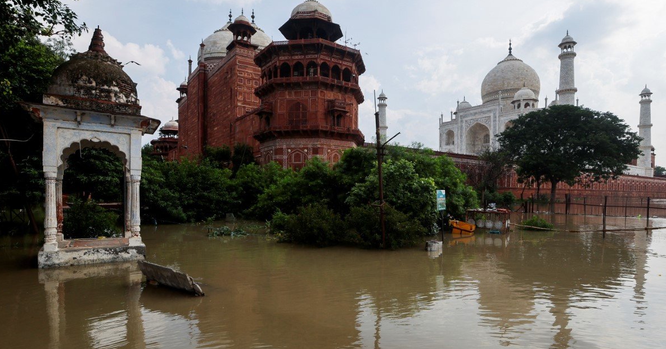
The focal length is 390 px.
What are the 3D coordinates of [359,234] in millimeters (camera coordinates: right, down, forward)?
(876, 2004, 13095)

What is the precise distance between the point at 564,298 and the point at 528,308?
1.09 m

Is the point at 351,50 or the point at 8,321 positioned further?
the point at 351,50

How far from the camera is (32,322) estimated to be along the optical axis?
5.58 meters

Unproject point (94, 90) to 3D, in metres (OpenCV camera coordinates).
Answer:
(-5.92, -2.10, 9.65)

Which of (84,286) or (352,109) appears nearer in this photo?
(84,286)

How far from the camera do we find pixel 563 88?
44464 millimetres

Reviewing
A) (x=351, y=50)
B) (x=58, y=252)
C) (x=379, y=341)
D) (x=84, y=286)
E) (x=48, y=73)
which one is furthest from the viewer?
(x=351, y=50)

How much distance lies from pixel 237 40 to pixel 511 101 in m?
36.0

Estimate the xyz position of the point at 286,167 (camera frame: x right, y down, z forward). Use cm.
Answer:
(-313, -45, 2583)

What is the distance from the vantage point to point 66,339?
4.98m

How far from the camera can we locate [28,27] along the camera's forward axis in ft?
27.9

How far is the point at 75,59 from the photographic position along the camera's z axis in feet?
32.2

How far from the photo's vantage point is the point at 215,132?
36.5m

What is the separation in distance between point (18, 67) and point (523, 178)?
35.1m

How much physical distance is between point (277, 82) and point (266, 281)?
791 inches

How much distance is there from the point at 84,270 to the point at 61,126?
3.42 m

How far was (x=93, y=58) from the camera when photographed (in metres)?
10.2

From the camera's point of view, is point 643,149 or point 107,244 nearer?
point 107,244

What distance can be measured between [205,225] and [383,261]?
38.9ft

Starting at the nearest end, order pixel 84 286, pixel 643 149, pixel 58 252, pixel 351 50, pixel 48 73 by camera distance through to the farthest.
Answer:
pixel 84 286 < pixel 58 252 < pixel 48 73 < pixel 351 50 < pixel 643 149

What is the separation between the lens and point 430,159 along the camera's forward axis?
57.5 feet

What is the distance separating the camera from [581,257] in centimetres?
1132
